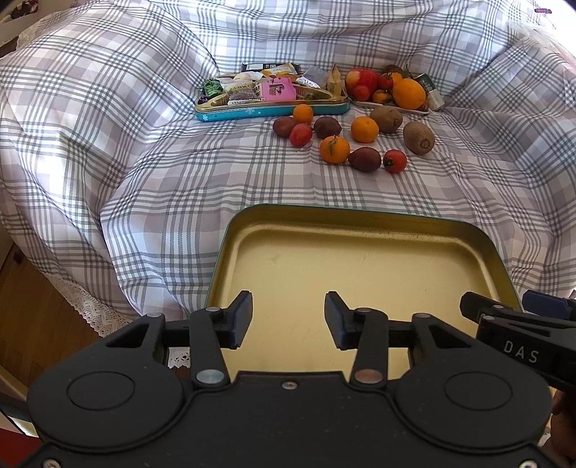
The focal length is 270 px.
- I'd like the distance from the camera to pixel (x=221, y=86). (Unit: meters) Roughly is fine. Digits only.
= 0.48
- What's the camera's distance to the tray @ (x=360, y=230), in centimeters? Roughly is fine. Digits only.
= 29
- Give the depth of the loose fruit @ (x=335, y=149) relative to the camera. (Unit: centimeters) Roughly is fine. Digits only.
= 34
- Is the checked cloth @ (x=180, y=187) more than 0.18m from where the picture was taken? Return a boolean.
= true
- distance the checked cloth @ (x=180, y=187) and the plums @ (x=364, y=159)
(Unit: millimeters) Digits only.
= 246
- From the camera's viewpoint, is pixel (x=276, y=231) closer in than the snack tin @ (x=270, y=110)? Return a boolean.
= true
